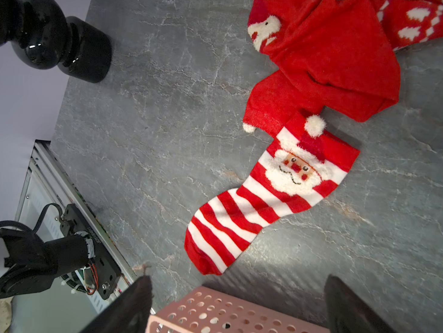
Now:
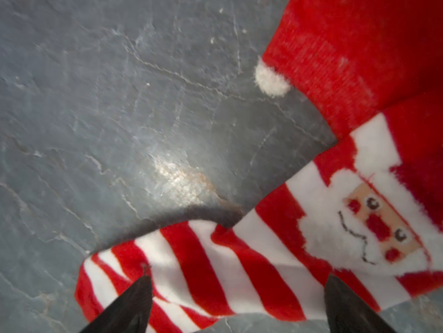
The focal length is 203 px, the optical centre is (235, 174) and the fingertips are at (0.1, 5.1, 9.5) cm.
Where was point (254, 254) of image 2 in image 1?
[254, 197]
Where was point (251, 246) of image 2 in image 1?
[252, 193]
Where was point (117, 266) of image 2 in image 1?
[202, 216]
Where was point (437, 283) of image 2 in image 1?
[332, 187]
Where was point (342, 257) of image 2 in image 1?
[286, 184]
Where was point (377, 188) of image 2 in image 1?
[295, 153]
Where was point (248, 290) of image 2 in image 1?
[255, 214]
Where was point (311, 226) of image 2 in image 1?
[270, 174]
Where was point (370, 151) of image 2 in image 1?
[285, 140]
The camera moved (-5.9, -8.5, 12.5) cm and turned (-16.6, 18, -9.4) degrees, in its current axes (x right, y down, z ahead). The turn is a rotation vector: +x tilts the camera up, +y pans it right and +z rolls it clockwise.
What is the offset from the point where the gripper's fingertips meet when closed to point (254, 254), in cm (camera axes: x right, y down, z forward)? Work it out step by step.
Match in image 1: (254, 197)
Lens distortion: small
With the camera's turn undone = (254, 197) rotated by (16.6, -18, 9.4) degrees = (190, 135)
Shift in y = 135 - 254 = -119 px
Pixels from centre = 135 - 174 = -39 px
Depth = (focal length * move down - pixels from centre * move ahead) / shift = (203 * (-8.5) - (-39) * 12.5) / (-119) = (-1725.5 - (-487.5)) / (-119) = -1238 / (-119) = 10.4 cm
Right of the camera ~ 1.0 cm
Down from the camera ~ 3.8 cm
Offset = (right, down, depth) - fingertips = (1.0, 3.8, 10.4) - (0.1, 5.1, 9.5) = (0.9, -1.3, 0.9) cm
Is that point where the fingertips would close? maybe
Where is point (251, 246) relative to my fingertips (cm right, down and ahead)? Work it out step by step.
Match in image 1: (252, 193)
Lens distortion: small
With the camera's turn undone = (252, 193) rotated by (16.6, -18, 9.4) degrees = (188, 130)
Shift in y = 130 - 246 = -116 px
Pixels from centre = 130 - 174 = -44 px
Depth = (focal length * move down - pixels from centre * move ahead) / shift = (203 * (-8.5) - (-44) * 12.5) / (-116) = (-1725.5 - (-550)) / (-116) = -1175.5 / (-116) = 10.1 cm
Right of the camera ~ 0.8 cm
Down from the camera ~ 3.4 cm
Offset = (right, down, depth) - fingertips = (0.8, 3.4, 10.1) - (0.1, 5.1, 9.5) = (0.7, -1.7, 0.6) cm
Is that point where the fingertips would close? maybe
